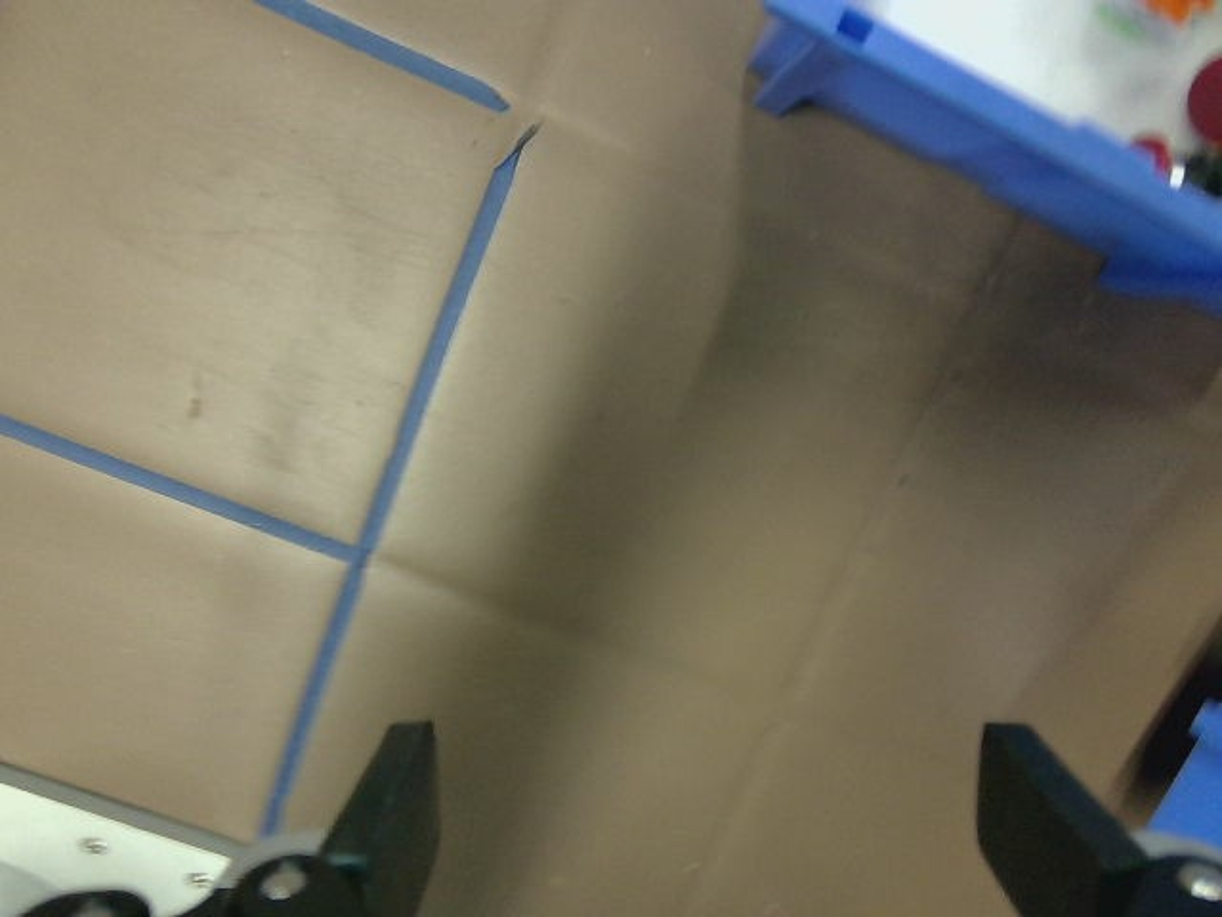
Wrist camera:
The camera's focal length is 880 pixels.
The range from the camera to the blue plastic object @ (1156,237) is 35 cm.
